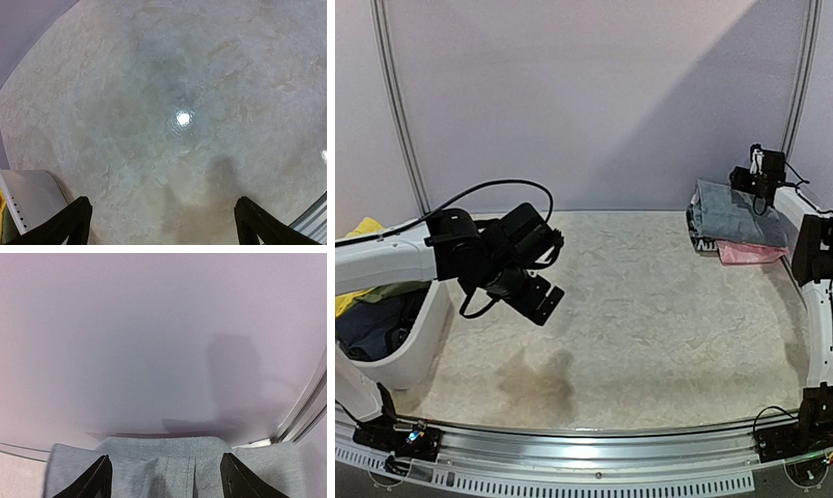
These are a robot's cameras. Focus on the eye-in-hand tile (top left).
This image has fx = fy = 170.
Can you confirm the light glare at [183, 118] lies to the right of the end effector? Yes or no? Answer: Yes.
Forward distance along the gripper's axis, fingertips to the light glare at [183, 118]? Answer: I'd say 18.6 cm.
